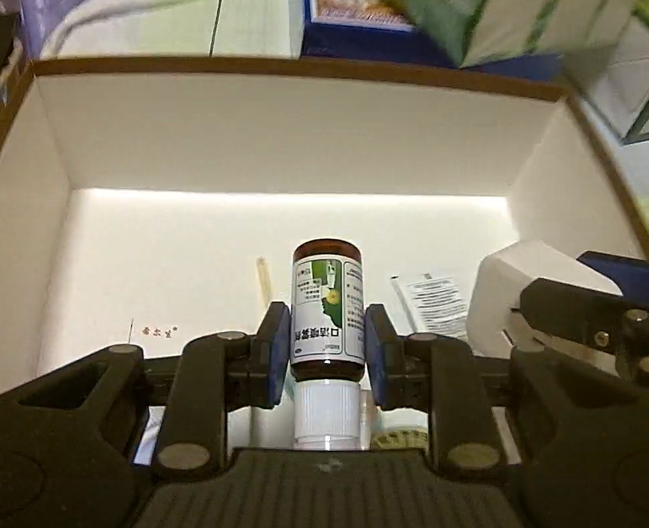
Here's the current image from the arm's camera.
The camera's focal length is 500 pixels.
Give an estimate of the distance between the leaflet at (431, 297) and the spot at (141, 147). Answer in a sentence. Answer: As the crow flies, the leaflet at (431, 297) to the spot at (141, 147) is 21.1 centimeters.
What is the true 3D distance from the white box at (276, 144) to the spot at (578, 386)? Reply in plain English. Answer: Straight-line distance, the white box at (276, 144) to the spot at (578, 386): 25.9 centimeters.
nearer the camera? the leaflet at (431, 297) or the brown bottle at (328, 310)
Answer in a sentence. Answer: Between the brown bottle at (328, 310) and the leaflet at (431, 297), the nearer to the camera turns out to be the brown bottle.
Estimate the distance between the camera and the white box at (276, 144). Answer in a sentence. Answer: The white box at (276, 144) appears at a camera distance of 30.8 centimeters.
